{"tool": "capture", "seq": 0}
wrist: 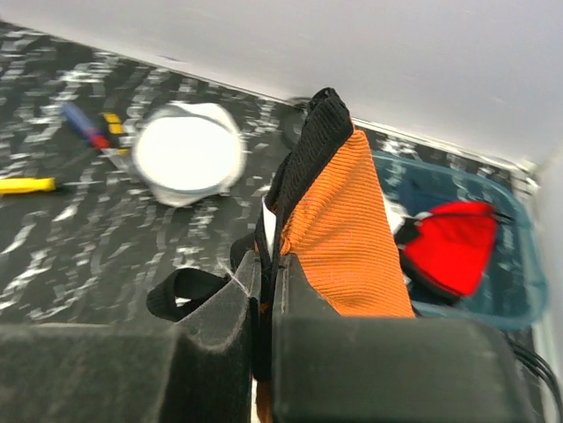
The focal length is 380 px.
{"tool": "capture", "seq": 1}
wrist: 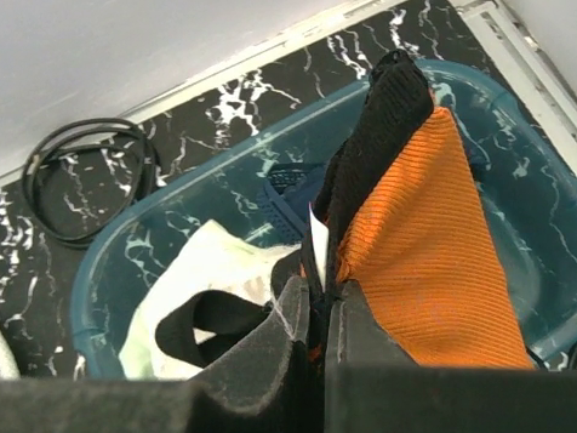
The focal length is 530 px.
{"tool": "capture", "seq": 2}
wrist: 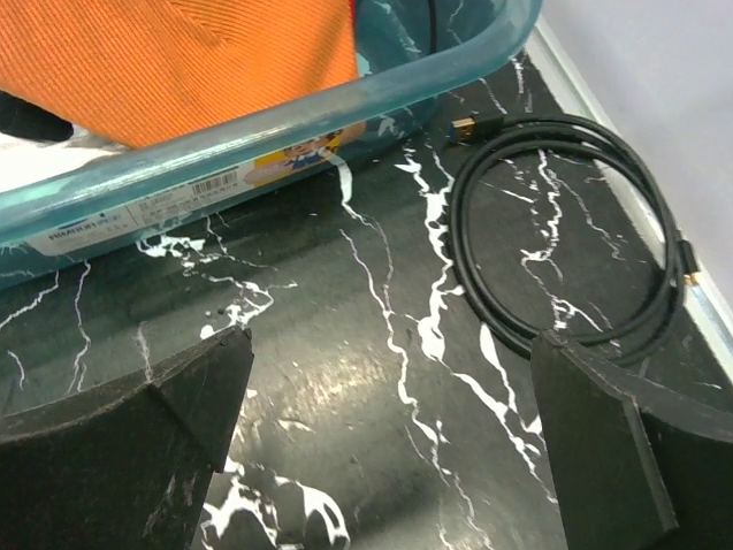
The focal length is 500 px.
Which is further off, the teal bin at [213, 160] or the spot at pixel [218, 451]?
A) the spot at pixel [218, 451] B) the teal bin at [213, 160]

B

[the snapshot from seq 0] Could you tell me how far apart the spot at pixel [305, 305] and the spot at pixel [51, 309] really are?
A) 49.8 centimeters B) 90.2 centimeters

A

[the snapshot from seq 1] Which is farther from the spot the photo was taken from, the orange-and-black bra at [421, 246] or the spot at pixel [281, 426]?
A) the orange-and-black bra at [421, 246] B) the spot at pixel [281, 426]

A

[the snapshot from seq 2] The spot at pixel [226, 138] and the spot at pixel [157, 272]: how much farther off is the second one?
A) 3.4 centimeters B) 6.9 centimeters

B

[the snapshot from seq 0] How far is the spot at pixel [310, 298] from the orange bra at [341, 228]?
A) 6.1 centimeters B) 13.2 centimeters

A

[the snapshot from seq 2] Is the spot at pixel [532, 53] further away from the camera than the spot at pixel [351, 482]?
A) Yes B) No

A

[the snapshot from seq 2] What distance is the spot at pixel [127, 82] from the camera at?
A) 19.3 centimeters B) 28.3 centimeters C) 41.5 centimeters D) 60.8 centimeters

A

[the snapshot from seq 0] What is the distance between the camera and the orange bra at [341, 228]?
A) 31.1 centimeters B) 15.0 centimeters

B

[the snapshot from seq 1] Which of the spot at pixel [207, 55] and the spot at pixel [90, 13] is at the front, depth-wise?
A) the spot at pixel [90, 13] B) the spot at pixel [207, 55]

A

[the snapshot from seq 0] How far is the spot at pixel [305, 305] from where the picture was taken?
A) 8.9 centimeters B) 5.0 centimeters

A

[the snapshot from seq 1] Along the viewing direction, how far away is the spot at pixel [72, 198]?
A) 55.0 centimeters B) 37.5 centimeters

A

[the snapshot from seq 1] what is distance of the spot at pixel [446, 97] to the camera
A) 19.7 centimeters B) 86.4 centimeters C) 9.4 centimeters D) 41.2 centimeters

D

